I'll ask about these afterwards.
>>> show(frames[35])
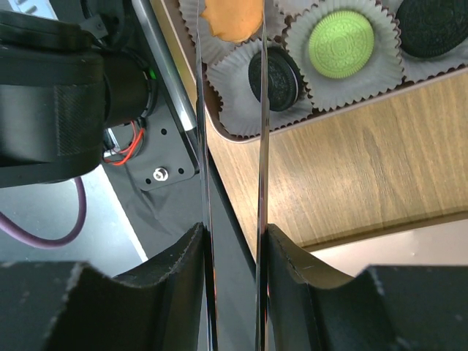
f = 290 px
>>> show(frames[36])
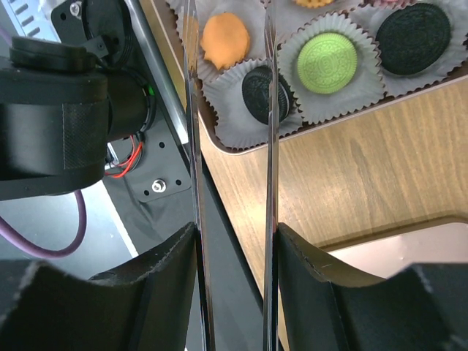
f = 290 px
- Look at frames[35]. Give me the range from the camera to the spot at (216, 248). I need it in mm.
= 306
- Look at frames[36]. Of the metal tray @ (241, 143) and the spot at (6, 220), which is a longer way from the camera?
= spot at (6, 220)
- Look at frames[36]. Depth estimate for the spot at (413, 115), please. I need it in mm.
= 225
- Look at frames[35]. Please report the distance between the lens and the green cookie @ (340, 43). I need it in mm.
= 198
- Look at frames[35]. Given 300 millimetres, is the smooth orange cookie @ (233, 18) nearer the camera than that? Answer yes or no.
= Yes
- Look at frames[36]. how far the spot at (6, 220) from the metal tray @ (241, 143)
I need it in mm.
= 350
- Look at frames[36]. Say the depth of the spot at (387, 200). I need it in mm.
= 251
